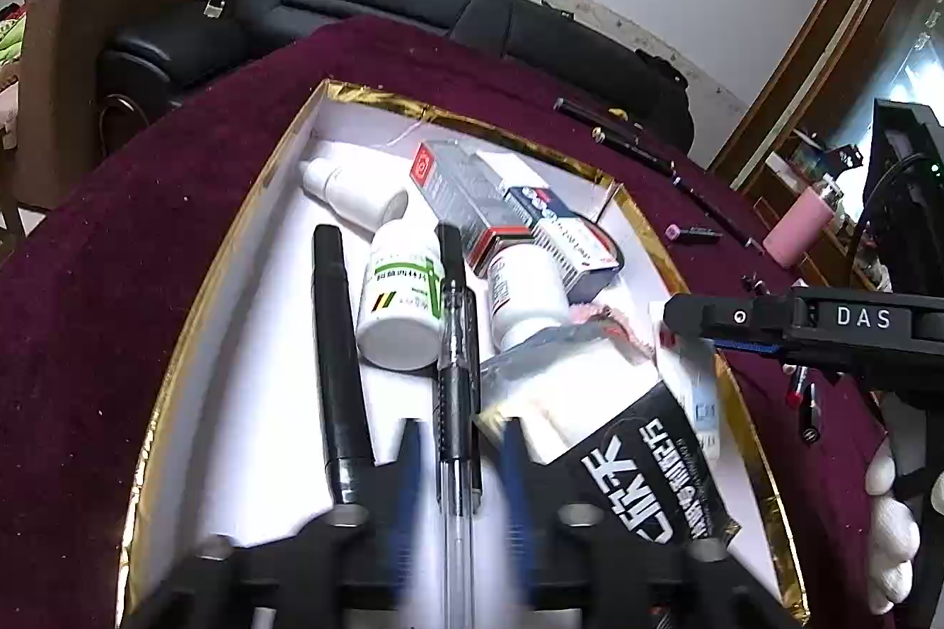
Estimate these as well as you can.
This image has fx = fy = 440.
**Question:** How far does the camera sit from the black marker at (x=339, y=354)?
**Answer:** 14.2 centimeters

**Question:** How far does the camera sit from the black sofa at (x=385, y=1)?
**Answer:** 111.8 centimeters

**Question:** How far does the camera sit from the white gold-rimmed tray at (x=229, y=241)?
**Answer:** 11.7 centimeters

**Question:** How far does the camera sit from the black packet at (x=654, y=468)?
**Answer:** 11.4 centimeters

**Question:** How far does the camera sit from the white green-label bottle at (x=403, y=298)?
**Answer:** 14.9 centimeters

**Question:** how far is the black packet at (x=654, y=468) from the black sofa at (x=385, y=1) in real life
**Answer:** 151.2 centimeters

